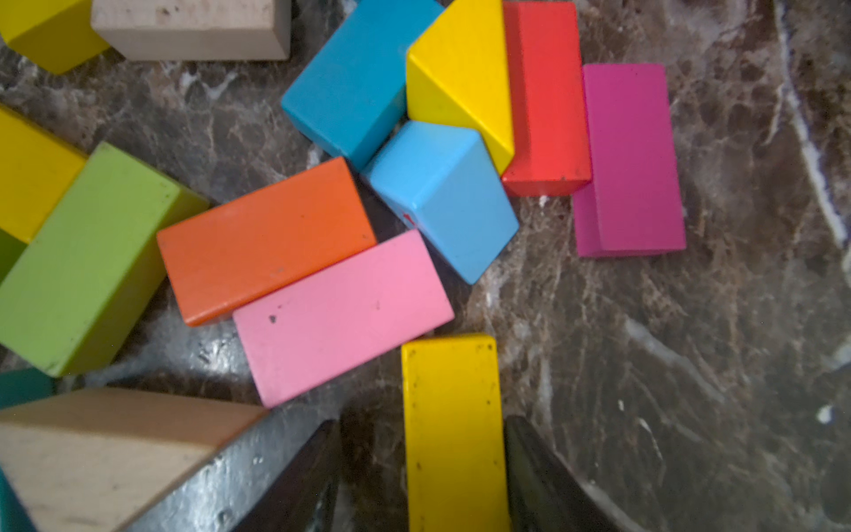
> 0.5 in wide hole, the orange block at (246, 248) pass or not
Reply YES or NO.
NO
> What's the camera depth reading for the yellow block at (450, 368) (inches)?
3.5 in
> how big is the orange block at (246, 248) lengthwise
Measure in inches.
2.4 in
